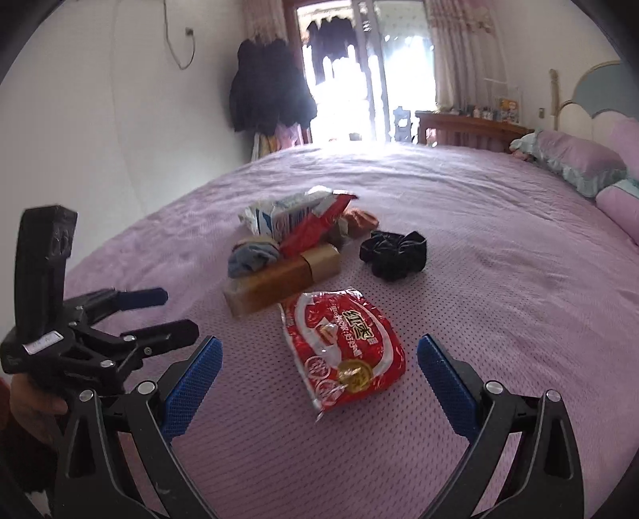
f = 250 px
**Question:** Next, the distance between the surface at [324, 73] and the surface at [361, 387]. [m] Tell me briefly.
**Answer:** They're about 3.048 m apart.

**Question:** The surface at [364, 158] and the red snack packet at [342, 347]: which one is nearer to the camera? Tell me briefly.
**Answer:** Should be the red snack packet at [342, 347].

**Question:** Find the distance between the surface at [271, 234] and the camera. [m] Tell me briefly.
**Answer:** Around 0.289 m.

